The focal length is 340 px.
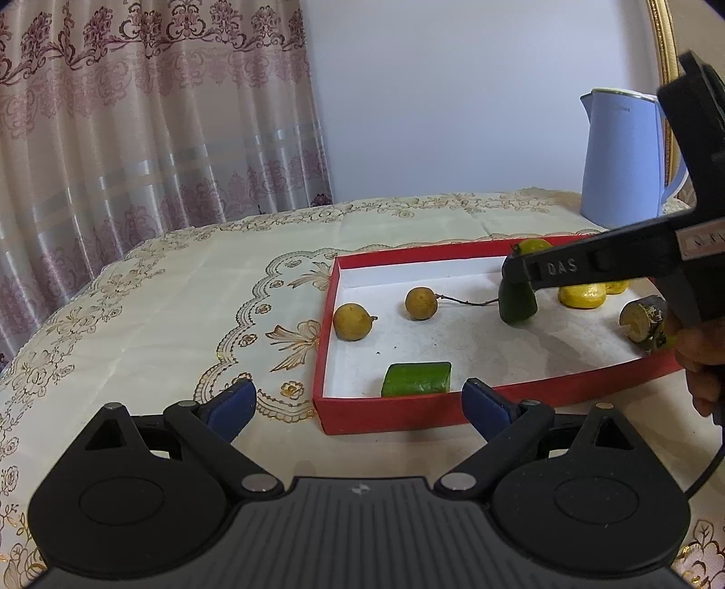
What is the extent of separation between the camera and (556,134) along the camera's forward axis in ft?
3.025

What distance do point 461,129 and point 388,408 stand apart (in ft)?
3.794

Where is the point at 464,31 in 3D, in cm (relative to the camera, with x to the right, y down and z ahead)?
(35.2, -91.3, 83.6)

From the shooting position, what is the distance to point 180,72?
69.7 centimetres

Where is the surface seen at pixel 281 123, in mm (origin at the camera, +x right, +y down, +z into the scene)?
(-294, -663, 1124)

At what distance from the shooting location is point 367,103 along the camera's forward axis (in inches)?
44.37

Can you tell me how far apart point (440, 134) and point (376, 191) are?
349 millimetres

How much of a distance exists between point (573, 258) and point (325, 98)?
4.311ft

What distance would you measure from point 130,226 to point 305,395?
0.812 metres

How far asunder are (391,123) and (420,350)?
1131mm

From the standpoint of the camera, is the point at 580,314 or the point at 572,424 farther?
the point at 580,314

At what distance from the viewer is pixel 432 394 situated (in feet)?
0.559

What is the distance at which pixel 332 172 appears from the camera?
133.5 centimetres

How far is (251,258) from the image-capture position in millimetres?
460

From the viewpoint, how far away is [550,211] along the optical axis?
1.650 feet

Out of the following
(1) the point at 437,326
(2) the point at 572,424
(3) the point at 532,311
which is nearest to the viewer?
(2) the point at 572,424

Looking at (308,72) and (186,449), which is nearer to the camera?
(186,449)

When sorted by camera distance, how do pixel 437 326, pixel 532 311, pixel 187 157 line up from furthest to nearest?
pixel 187 157 > pixel 437 326 > pixel 532 311

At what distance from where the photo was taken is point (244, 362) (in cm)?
26.7

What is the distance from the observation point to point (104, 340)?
1.039 ft

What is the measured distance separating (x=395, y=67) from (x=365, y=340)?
1.153 meters

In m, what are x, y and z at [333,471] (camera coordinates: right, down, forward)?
(-0.015, 0.096, 0.173)

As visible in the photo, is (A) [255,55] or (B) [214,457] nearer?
(B) [214,457]
